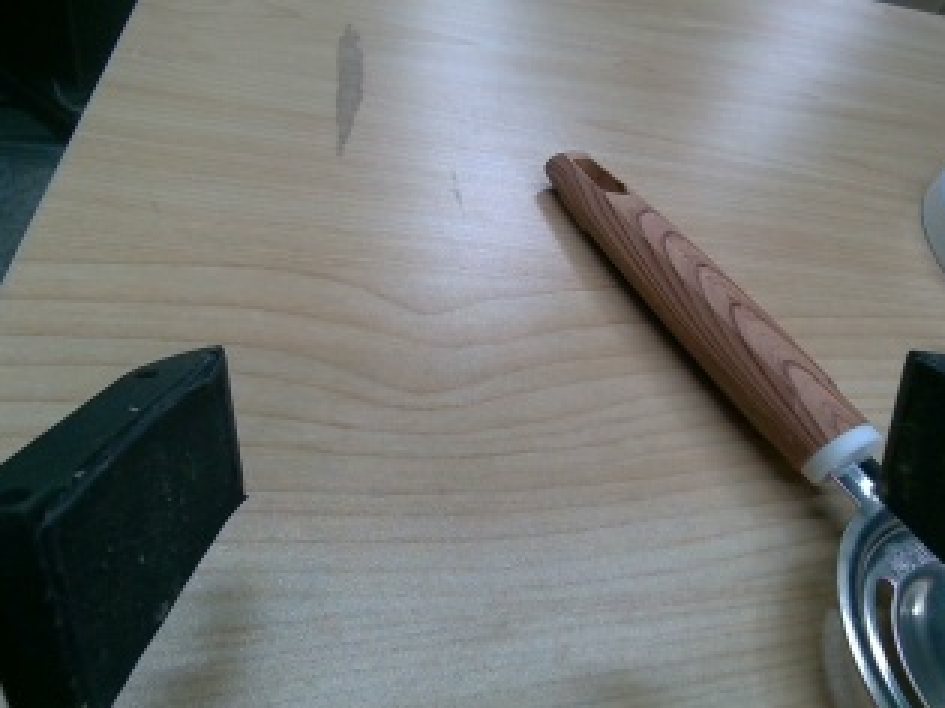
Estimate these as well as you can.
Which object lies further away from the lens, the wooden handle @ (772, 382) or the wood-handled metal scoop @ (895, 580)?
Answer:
wooden handle
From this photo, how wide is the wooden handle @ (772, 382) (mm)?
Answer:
19
